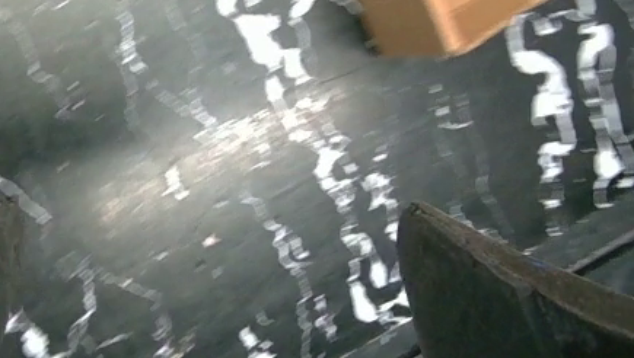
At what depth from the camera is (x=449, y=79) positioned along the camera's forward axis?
14.08 inches

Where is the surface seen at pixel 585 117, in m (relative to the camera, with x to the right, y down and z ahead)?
(0.158, -0.038, 0.402)

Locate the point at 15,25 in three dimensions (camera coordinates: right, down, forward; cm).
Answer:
(-13.4, -6.8, 26.0)

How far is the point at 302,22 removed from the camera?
1.036 ft

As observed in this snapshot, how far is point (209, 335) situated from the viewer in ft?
1.074

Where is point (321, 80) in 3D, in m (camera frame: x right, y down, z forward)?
(0.001, -0.051, 0.326)

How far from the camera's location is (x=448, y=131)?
36.3 centimetres

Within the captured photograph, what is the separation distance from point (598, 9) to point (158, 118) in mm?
267

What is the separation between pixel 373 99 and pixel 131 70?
0.129 m

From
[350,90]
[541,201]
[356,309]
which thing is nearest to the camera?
[350,90]

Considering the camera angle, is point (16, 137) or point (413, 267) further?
point (16, 137)

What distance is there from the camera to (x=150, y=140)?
11.64 inches

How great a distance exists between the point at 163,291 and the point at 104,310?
31mm

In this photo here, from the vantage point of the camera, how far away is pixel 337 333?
359 mm

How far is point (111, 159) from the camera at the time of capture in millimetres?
289

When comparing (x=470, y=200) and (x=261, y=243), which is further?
(x=470, y=200)

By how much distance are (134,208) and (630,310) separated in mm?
245

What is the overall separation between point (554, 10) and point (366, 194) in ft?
0.504

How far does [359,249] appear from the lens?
1.162ft

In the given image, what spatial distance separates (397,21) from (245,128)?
8.9 cm

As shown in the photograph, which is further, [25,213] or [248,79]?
[248,79]

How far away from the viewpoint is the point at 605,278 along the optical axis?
0.434 meters

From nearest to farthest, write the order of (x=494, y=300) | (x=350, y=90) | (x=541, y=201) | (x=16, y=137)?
(x=494, y=300) < (x=16, y=137) < (x=350, y=90) < (x=541, y=201)
